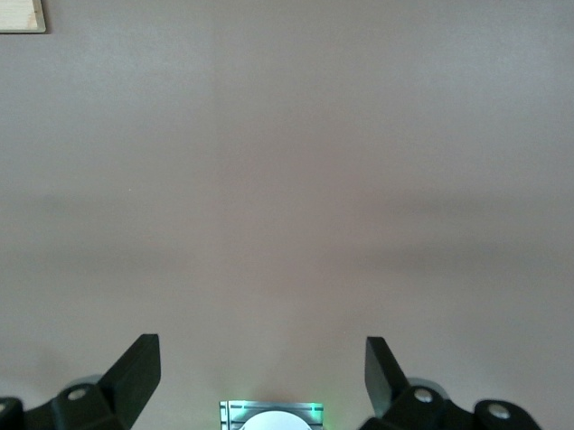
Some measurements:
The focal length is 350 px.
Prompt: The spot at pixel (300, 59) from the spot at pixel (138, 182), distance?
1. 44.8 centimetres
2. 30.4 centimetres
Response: 2

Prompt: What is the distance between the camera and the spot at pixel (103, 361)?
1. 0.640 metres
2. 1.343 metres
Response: 1

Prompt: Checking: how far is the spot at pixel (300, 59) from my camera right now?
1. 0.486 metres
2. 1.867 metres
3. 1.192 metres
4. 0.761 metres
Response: 1

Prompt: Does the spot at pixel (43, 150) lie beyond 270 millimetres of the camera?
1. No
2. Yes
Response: 2

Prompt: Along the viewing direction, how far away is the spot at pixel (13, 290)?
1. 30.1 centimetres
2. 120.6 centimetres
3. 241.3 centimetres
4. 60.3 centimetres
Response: 4

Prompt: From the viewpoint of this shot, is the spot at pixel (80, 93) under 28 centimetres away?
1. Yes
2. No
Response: 2

